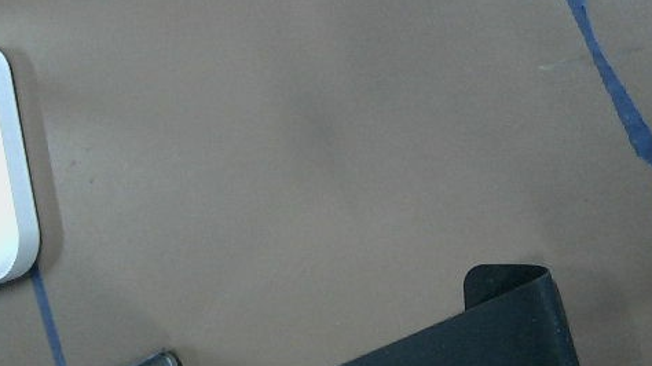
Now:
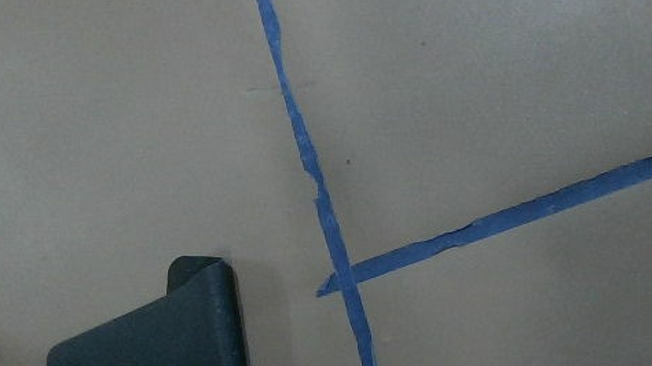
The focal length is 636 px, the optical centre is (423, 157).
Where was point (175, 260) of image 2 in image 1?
[471, 270]
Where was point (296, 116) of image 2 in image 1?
[618, 90]
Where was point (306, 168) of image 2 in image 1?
[639, 153]
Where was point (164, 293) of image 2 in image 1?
[462, 309]
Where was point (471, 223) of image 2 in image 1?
out of view
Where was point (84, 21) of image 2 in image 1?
[321, 0]
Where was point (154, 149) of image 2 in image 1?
[429, 142]
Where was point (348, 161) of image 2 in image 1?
out of view
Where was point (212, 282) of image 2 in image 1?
[544, 297]
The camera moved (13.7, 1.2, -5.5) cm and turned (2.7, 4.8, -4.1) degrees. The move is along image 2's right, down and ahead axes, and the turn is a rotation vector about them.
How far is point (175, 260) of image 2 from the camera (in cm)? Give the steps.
Same point in image 1: (471, 270)
Lens distortion: small
With the camera's turn undone = (471, 270) rotated by (-2.7, -4.8, 4.1) degrees = (409, 302)
Parallax in x = 409 - 175 = 234 px
Pixels from centre = 409 - 423 = -14 px
Depth = (focal length * move right - pixels from centre * move ahead) / parallax = (636 * 13.7 - (-14) * (-5.5)) / 234 = (8713.2 - 77) / 234 = 8636.2 / 234 = 36.9 cm
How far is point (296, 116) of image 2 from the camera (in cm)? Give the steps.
Same point in image 1: (618, 90)
Lens distortion: small
With the camera's turn undone = (618, 90) rotated by (-2.7, -4.8, 4.1) degrees = (564, 133)
Parallax in x = 564 - 296 = 268 px
Pixels from centre = 564 - 423 = 141 px
Depth = (focal length * move right - pixels from centre * move ahead) / parallax = (636 * 13.7 - 141 * (-5.5)) / 268 = (8713.2 - (-775.5)) / 268 = 9488.7 / 268 = 35.4 cm
